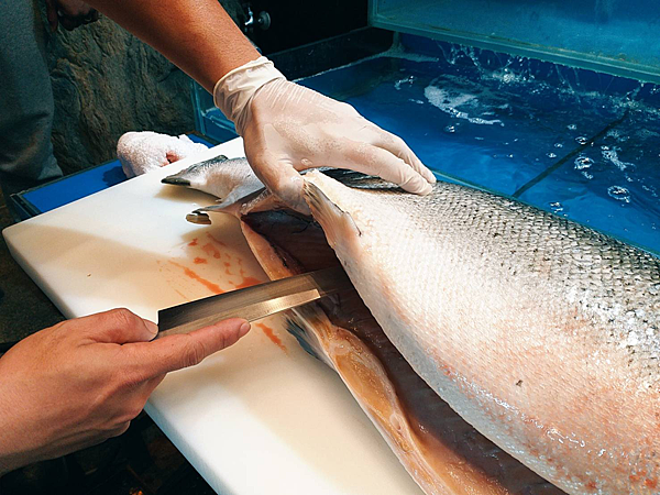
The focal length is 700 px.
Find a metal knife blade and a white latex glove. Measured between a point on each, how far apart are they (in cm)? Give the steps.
Metal knife blade: pixel (253, 301), depth ≈ 53.5 cm
White latex glove: pixel (308, 134), depth ≈ 63.2 cm
Offset across the image ≈ 14.9 cm
Depth offset = 63.2 - 53.5 = 9.7 cm
Total distance = sqrt(offset across the image^2 + depth offset^2) = sqrt(14.9^2 + 9.7^2) = 17.8 cm
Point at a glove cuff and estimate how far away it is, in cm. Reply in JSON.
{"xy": [243, 89], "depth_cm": 67.4}
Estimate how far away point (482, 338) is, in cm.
47.4
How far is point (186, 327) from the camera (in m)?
0.522
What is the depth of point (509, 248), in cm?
52.9
